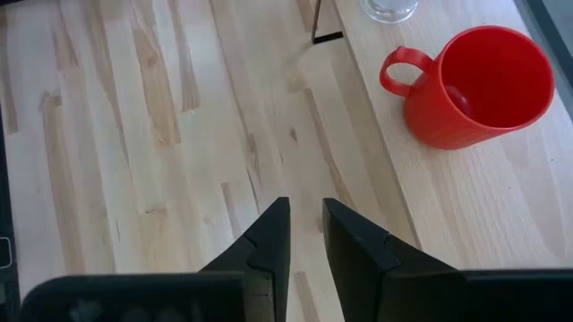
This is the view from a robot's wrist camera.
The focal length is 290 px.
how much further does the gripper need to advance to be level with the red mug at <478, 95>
18.8 centimetres or so.
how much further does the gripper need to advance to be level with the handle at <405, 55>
15.9 centimetres or so.
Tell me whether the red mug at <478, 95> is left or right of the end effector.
The red mug at <478, 95>? right.
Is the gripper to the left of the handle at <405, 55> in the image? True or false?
True.
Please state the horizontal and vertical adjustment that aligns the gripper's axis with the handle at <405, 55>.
It's 8.8 centimetres to the right and 5.3 centimetres up.
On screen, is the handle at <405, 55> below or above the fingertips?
In the photo, the handle at <405, 55> is above the fingertips.
